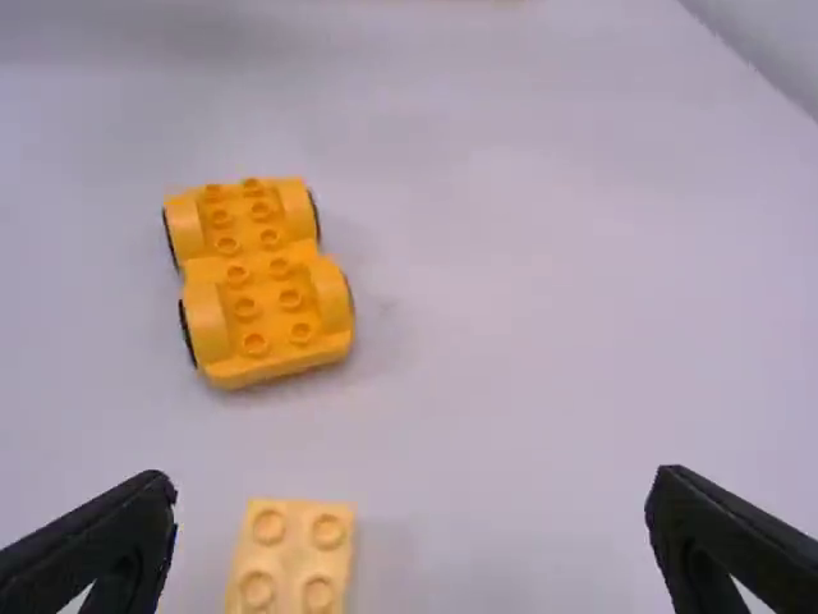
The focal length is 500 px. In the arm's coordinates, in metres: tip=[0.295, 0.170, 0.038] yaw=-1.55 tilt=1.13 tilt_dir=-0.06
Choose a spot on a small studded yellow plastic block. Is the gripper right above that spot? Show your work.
Small studded yellow plastic block: pixel (292, 564)
Spot straight below the gripper: (371, 580)
Offset right in the image ≈ -0.024 m
Offset up in the image ≈ -0.001 m
Image right, in the arm's axes = (cos(yaw), sin(yaw)) = (cos(-1.55), sin(-1.55)) = (0.021, -1.000)
Image up, in the arm's axes = (-sin(yaw), cos(yaw)) = (1.000, 0.021)
Move = offset right · image right + offset up · image up = -0.024 · (0.021, -1.000) + (-0.001) · (1.000, 0.021) = (-0.002, 0.024) m
Target = tip + move = (0.295, 0.170) + (-0.002, 0.024) = (0.293, 0.194) m
Length of the move = √((-0.002)² + 0.024²) = 0.024 m
Lined up (within 0.02 m)? 0.024 ≥ 0.02, so no
